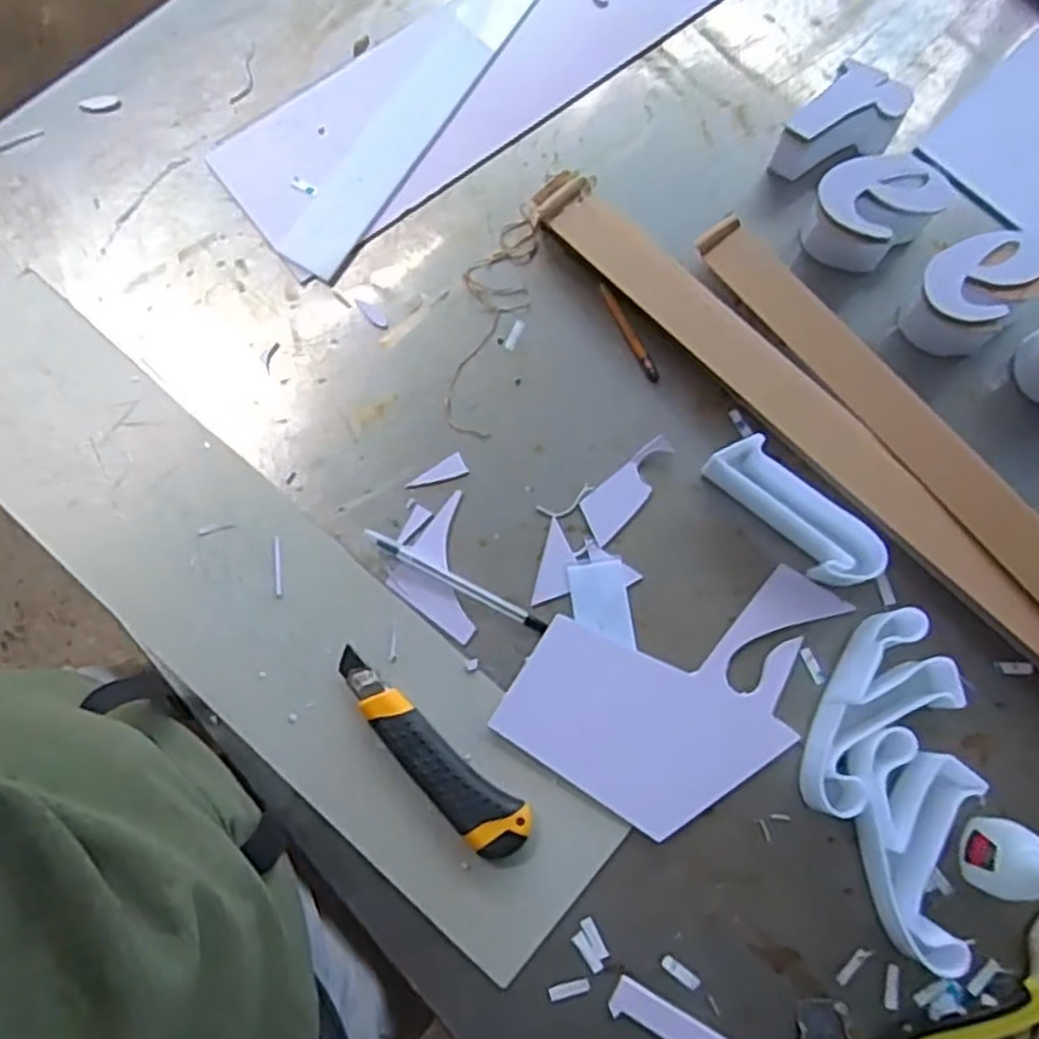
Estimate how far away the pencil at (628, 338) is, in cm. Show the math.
Opposite edges: (600, 283), (657, 382)
Real size across the line of sight ≈ 8.6 cm
Size in pixels = √((657 - 600)² + (382 - 283)²) = 114 px
Focal length ≈ 810 px
Distance from the camera = focal length · real size / size in pixels = 810 · 8.6 / 114 = 61.1 cm
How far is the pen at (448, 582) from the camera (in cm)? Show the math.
Opposite edges: (364, 534), (545, 630)
Real size across the line of sight ≈ 14.3 cm
Size in pixels = √((545 - 364)² + (630 - 534)²) = 205 px
Distance from the camera = focal length · real size / size in pixels = 810 · 14.3 / 205 = 56.5 cm
